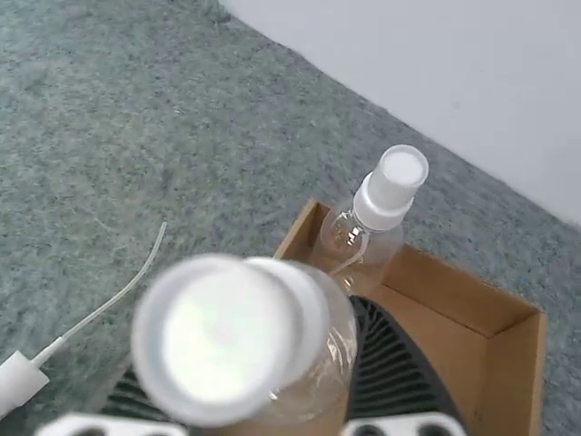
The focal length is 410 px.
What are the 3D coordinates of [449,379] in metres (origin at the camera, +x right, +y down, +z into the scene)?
(0.094, 0.100, 0.257)

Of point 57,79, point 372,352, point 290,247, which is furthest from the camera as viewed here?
point 57,79

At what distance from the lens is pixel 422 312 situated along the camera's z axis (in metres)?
0.280

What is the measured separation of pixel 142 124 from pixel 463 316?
0.929ft

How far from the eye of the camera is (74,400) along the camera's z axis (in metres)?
0.217

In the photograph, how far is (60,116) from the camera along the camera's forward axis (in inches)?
12.80

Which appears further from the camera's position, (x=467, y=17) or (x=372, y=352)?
(x=467, y=17)

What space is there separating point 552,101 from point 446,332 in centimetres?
19.3

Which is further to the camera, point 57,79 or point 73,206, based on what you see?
point 57,79

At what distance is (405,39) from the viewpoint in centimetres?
35.0

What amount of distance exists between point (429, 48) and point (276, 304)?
342mm

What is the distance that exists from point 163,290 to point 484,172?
37.6 centimetres

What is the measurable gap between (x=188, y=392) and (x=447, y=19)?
34.5 centimetres

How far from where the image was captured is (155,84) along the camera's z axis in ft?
1.197

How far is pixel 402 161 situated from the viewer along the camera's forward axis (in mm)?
154

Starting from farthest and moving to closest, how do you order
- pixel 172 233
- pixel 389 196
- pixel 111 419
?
pixel 172 233 → pixel 389 196 → pixel 111 419

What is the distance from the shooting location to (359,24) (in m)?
0.365

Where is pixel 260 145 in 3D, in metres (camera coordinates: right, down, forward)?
(-0.033, -0.062, 0.346)

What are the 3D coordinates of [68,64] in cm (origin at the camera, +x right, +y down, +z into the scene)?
(-20.2, -13.5, 36.0)

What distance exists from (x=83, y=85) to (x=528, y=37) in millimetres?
352

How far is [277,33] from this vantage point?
0.427 meters

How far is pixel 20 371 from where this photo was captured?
0.203 m
